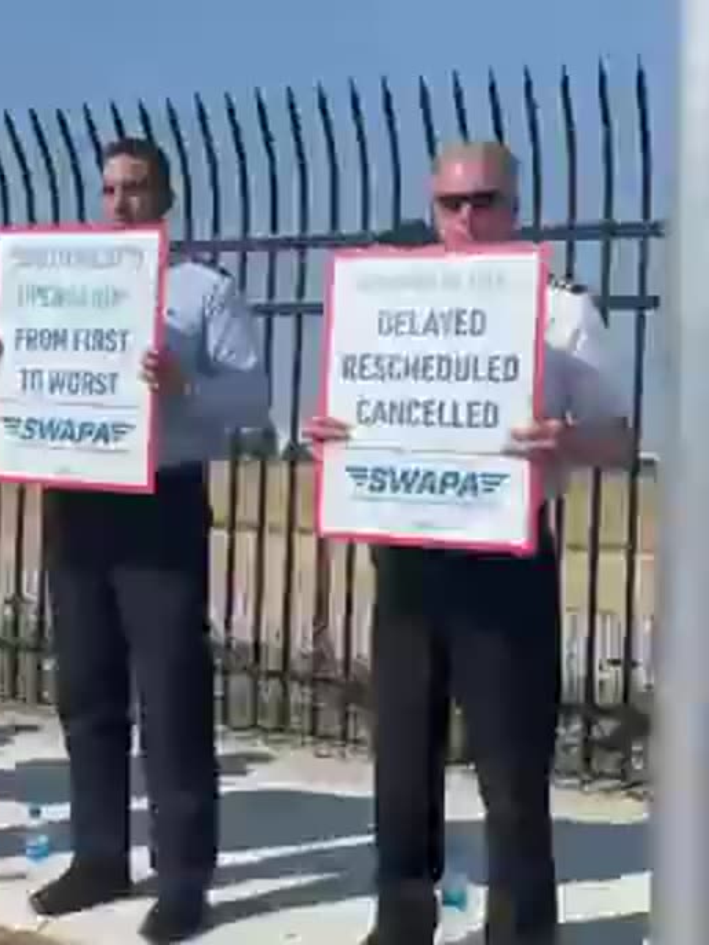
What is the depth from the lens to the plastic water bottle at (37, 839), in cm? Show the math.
Opposite edges: (37, 804), (36, 866)
Real size parallel to the image plane ≈ 18.6 cm
Size in pixels = √((37 - 36)² + (866 - 804)²) = 62 px
Focal length ≈ 2160 px
Depth = focal length · real size / size in pixels = 2160 · 18.6 / 62 = 648.0 cm
